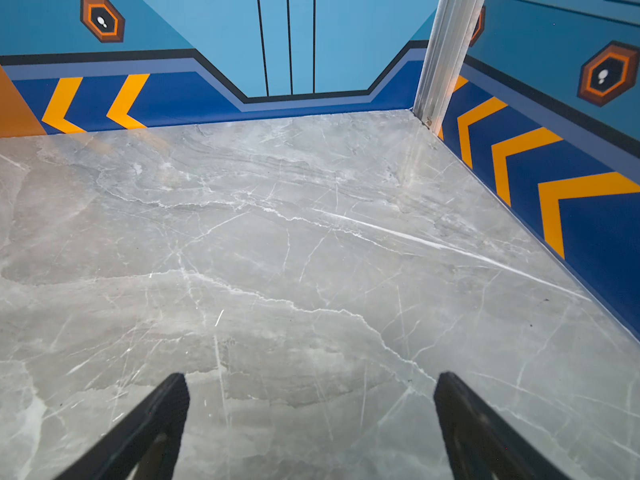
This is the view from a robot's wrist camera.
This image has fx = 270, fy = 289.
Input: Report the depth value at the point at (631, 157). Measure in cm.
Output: About 23.3 centimeters
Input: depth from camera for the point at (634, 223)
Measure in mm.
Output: About 237 millimeters
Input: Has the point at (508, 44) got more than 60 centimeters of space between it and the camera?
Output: No
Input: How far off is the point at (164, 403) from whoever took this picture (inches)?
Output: About 3.1 inches
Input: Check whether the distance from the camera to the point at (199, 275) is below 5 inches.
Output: No
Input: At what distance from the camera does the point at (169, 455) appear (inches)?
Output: About 3.2 inches
